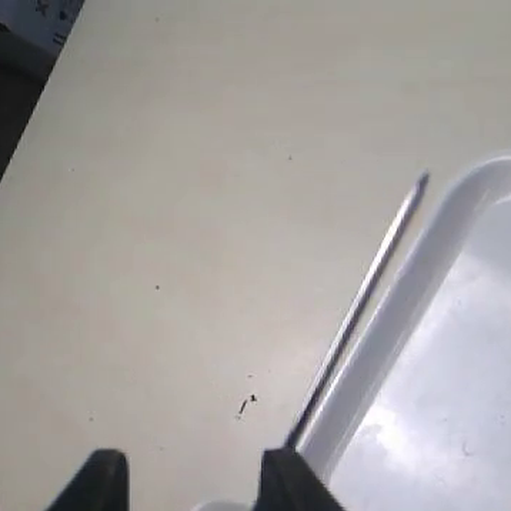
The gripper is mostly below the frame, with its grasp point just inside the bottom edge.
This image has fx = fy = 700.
Centering the tool tip on the tray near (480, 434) calls for a sideways translation of 0.11 m right.
The axial distance from the jaws to the tray is 0.14 m.
